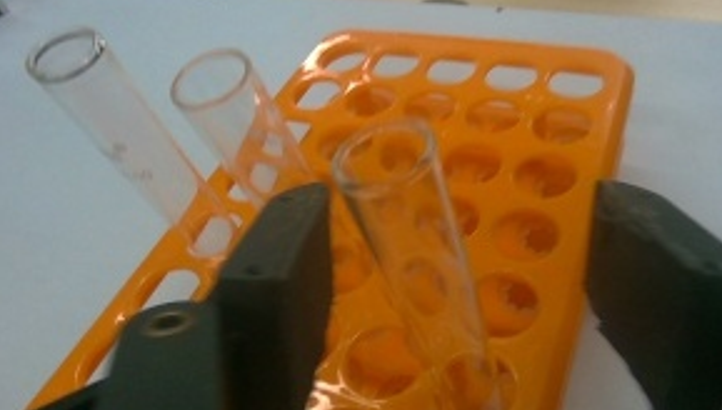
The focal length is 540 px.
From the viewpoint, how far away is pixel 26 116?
0.336 metres

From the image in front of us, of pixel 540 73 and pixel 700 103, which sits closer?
pixel 540 73

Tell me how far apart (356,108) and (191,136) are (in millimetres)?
124

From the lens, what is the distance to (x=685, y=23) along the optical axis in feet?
0.875

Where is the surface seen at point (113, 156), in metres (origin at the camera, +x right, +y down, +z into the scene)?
(-0.056, -0.011, 0.132)

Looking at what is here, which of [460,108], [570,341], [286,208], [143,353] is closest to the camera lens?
[143,353]

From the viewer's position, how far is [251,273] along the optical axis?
0.244 feet

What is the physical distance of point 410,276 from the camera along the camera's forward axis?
92 mm

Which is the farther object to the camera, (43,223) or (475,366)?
(43,223)

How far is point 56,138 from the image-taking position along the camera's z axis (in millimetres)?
315

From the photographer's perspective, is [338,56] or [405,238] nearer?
[405,238]

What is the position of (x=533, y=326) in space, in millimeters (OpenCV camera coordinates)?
(42, 29, 127)

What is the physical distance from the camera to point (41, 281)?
24.6cm

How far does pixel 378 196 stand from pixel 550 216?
0.294ft

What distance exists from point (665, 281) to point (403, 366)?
2.83 inches

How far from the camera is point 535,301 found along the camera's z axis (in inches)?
5.21

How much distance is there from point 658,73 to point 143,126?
22.9 cm

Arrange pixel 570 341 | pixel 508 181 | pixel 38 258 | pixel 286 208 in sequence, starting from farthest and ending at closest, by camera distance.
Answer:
1. pixel 38 258
2. pixel 508 181
3. pixel 570 341
4. pixel 286 208

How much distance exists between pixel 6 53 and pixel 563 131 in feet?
1.254

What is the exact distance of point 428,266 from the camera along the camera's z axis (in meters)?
0.089

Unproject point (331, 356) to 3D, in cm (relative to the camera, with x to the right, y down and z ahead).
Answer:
(-0.7, 3.8, 13.6)

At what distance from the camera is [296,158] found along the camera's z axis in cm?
10.8

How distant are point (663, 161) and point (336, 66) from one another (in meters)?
0.141
